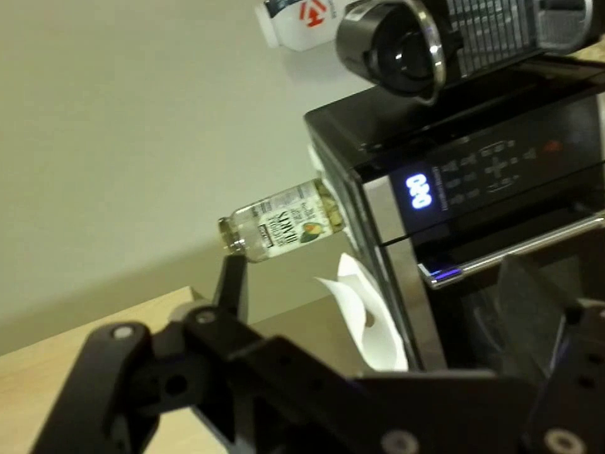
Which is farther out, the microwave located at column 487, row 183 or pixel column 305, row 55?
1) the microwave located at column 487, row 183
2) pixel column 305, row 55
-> 2) pixel column 305, row 55
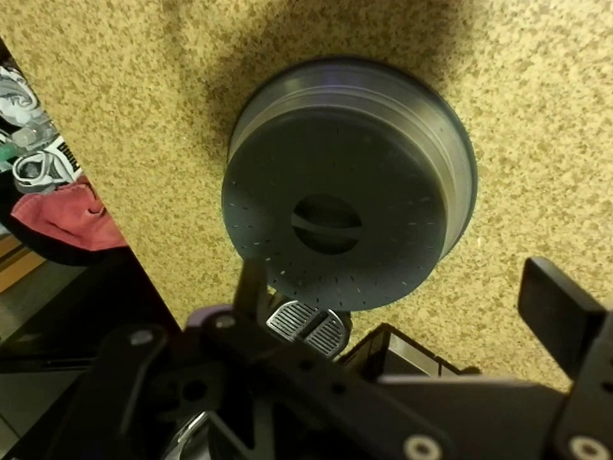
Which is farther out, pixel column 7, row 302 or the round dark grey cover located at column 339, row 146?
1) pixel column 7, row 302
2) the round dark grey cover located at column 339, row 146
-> 1) pixel column 7, row 302
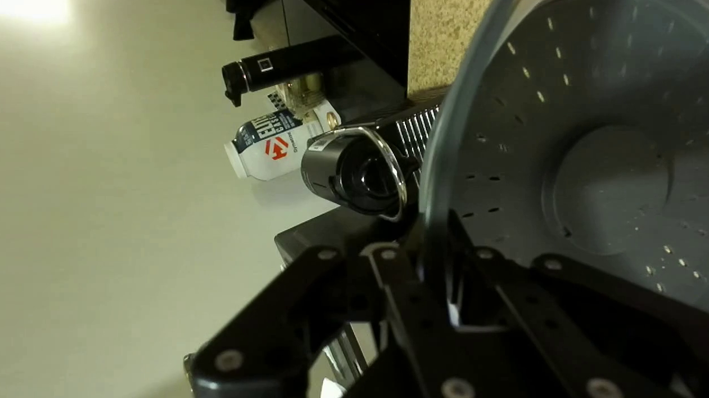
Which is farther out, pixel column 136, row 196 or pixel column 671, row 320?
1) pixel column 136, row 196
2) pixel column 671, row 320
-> 1) pixel column 136, row 196
